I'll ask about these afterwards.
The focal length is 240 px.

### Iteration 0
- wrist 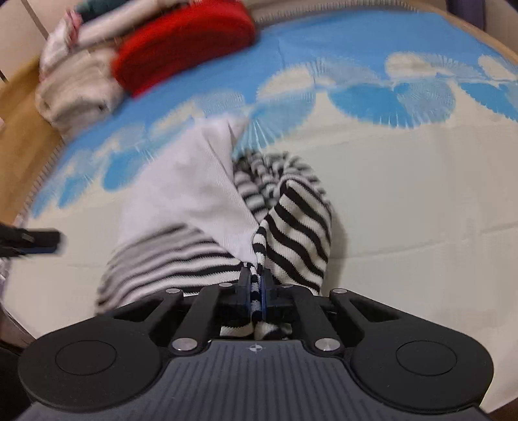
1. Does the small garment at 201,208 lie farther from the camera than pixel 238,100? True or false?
False
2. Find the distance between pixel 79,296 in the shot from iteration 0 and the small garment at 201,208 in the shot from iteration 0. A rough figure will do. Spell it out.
Three hundred seventy-two millimetres

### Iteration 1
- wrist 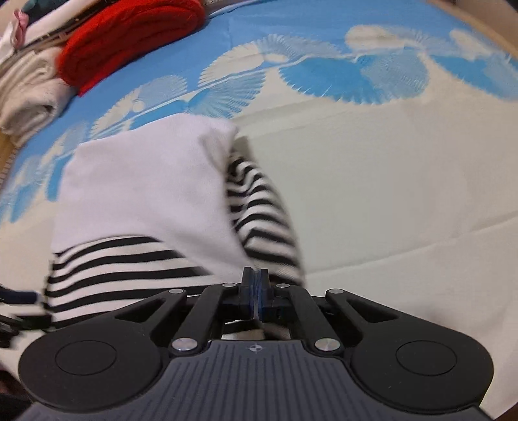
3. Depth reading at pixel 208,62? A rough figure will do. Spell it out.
Four hundred fifty-one millimetres
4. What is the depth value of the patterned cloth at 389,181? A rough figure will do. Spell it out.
Two hundred twelve millimetres
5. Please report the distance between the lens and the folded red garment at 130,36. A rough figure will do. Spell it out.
Five hundred sixty-seven millimetres
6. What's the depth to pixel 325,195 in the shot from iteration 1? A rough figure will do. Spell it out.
Two hundred twenty-five millimetres

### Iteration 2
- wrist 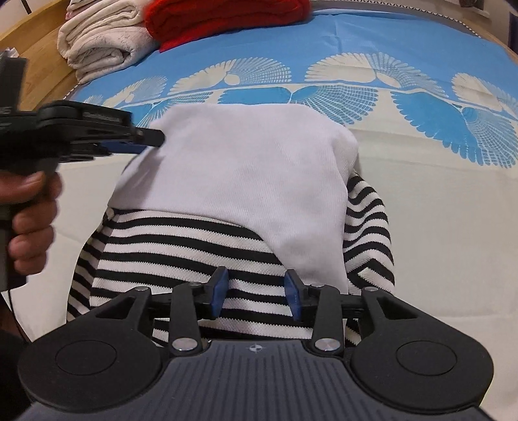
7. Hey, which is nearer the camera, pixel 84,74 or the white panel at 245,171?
The white panel at 245,171
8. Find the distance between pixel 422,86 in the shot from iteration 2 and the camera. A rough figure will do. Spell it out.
Three hundred seventeen millimetres
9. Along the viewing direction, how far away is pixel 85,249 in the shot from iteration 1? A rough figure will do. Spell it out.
One hundred eighty-four millimetres
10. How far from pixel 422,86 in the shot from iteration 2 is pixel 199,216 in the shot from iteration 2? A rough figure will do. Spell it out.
Four hundred forty-three millimetres
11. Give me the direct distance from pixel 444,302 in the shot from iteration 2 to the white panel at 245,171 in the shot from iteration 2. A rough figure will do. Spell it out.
Two hundred nine millimetres
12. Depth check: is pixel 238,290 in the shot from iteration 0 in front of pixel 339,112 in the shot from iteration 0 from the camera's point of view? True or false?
True
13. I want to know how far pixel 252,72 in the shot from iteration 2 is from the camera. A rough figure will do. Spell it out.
Four hundred forty-one millimetres
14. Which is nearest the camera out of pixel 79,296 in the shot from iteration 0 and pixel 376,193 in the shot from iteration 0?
Pixel 376,193 in the shot from iteration 0
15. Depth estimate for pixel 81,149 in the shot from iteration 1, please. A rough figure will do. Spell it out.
Two hundred thirty-nine millimetres
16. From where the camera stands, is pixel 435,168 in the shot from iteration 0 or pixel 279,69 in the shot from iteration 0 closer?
Pixel 435,168 in the shot from iteration 0
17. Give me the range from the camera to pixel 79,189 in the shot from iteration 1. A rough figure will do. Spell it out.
Two hundred twenty-four millimetres
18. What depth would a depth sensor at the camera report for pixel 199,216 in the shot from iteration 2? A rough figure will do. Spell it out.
One hundred seventy-six millimetres
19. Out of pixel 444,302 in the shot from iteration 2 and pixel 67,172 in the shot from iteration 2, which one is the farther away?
Pixel 67,172 in the shot from iteration 2
